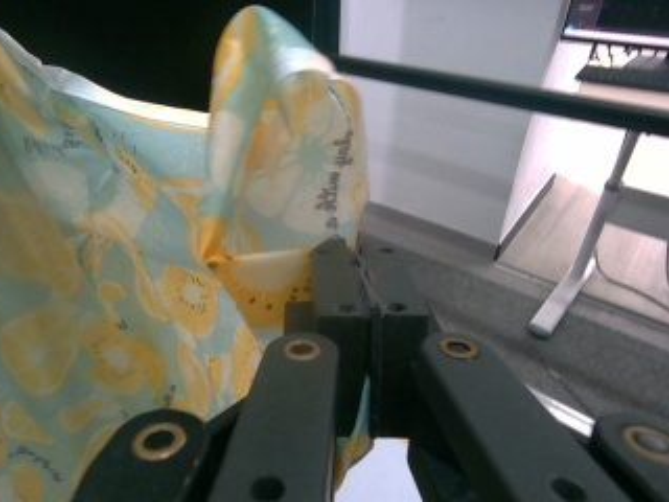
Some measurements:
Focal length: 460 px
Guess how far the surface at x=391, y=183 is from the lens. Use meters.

Approximately 1.928 meters.

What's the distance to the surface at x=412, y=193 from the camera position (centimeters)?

Roughly 189.2 centimeters from the viewpoint.

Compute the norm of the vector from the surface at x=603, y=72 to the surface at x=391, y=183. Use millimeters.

Just about 850 millimeters.

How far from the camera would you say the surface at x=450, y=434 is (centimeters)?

The surface at x=450, y=434 sits about 6.1 centimeters away.

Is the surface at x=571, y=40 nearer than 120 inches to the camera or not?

Yes.

